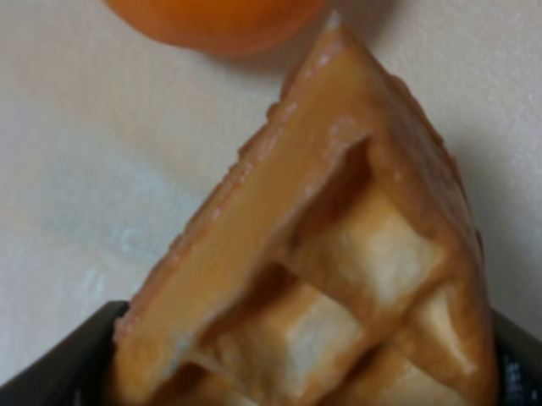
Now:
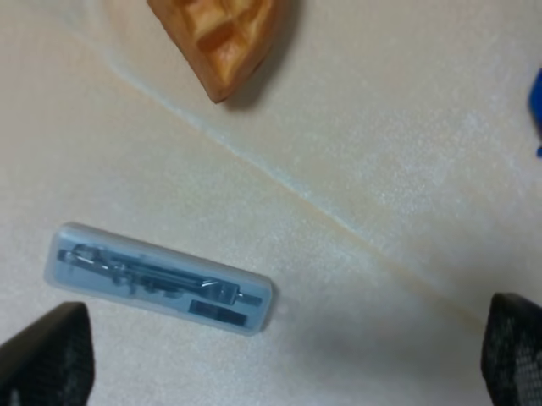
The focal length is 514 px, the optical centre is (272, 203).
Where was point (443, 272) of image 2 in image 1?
out of view
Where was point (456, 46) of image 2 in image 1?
out of view
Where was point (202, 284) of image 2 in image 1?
out of view
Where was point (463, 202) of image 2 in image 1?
out of view
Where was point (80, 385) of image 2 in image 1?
on the gripper
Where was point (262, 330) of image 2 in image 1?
out of view
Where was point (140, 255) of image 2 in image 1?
out of view
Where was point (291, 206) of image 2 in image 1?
out of view
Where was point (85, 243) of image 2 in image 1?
out of view
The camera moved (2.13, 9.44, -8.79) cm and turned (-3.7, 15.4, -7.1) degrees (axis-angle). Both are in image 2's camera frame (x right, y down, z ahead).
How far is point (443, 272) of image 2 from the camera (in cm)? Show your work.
In image 1: out of view, so can't triangulate
Depth ≈ 31.9 cm
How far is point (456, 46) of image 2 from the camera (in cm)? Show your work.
In image 1: out of view, so can't triangulate
Depth ≈ 27.8 cm
